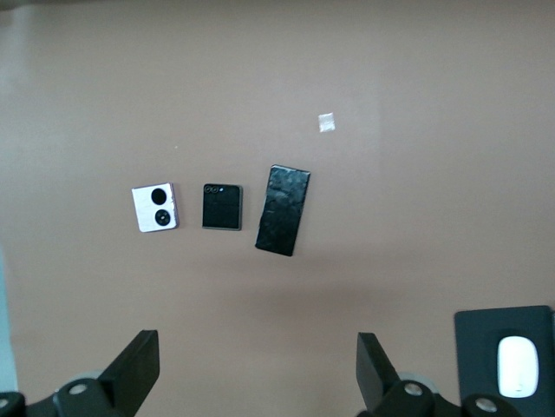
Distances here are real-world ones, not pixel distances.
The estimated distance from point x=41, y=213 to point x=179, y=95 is 373 millimeters.
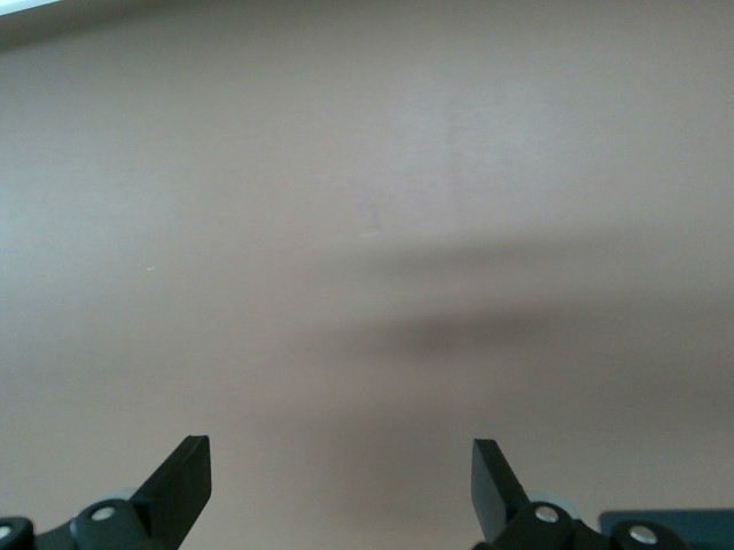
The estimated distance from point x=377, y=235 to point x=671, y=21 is 322 millimeters.
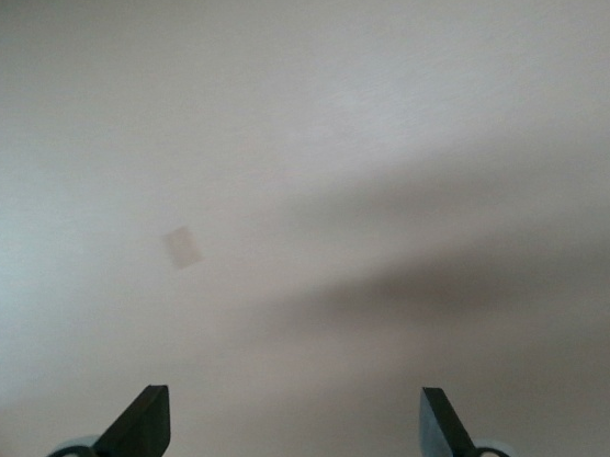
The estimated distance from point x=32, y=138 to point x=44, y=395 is 235 millimeters.
